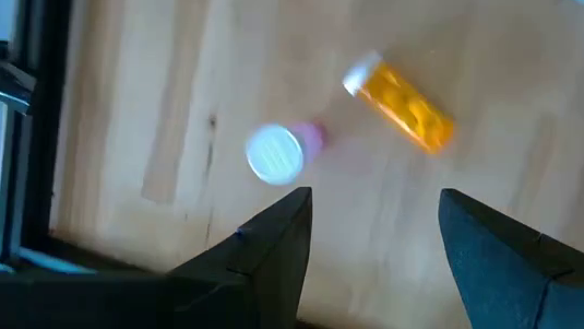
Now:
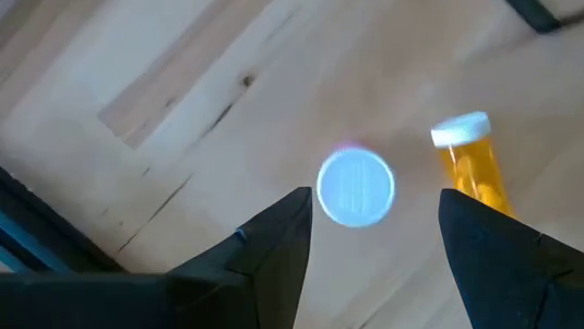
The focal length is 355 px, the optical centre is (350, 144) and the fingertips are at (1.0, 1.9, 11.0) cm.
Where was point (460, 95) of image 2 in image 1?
[358, 45]
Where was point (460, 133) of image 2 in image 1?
[357, 76]
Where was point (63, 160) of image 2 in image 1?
[138, 234]
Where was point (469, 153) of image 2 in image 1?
[387, 85]
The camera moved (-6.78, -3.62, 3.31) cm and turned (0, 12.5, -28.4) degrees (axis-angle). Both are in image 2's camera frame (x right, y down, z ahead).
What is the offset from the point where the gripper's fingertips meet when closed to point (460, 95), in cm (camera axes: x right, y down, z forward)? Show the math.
Match in image 1: (358, 45)
Lens distortion: small
Corrected for the turn = (358, 45) rotated by (0, -12.5, 28.4) degrees = (330, 42)
Parallax in x = 330 - 460 = -130 px
Pixels from centre = 330 - 350 = -20 px
Depth = (focal length * move right - pixels from centre * move ahead) / parallax = (355 * (-6.78) - (-20) * 3.31) / (-130) = (-2406.9 - (-66.2)) / (-130) = -2340.7 / (-130) = 18.0 cm
Right of the camera = (x - centre x) * depth / focal length = (460 - 350) * 18.0 / 355 = 5.6 cm
Down from the camera = (y - centre y) * depth / focal length = (95 - 144) * 18.0 / 355 = -2.5 cm
From the fingertips = (right, down, depth) - fingertips = (5.6, -2.5, 18.0) - (1.0, 1.9, 11.0) = (4.6, -4.4, 7.0) cm
Would the fingertips close on that exact spot? no
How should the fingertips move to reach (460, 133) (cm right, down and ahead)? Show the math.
Match in image 1: (357, 76)
Lens distortion: small
Corrected for the turn = (357, 76) rotated by (0, -12.5, 28.4) degrees = (314, 68)
Parallax in x = 314 - 460 = -146 px
Pixels from centre = 314 - 350 = -36 px
Depth = (focal length * move right - pixels from centre * move ahead) / parallax = (355 * (-6.78) - (-36) * 3.31) / (-146) = (-2406.9 - (-119.16)) / (-146) = -2287.74 / (-146) = 15.7 cm
Right of the camera = (x - centre x) * depth / focal length = (460 - 350) * 15.7 / 355 = 4.9 cm
Down from the camera = (y - centre y) * depth / focal length = (133 - 144) * 15.7 / 355 = -0.5 cm
From the fingertips = (right, down, depth) - fingertips = (4.9, -0.5, 15.7) - (1.0, 1.9, 11.0) = (3.9, -2.4, 4.7) cm
Would the fingertips close on that exact spot? no
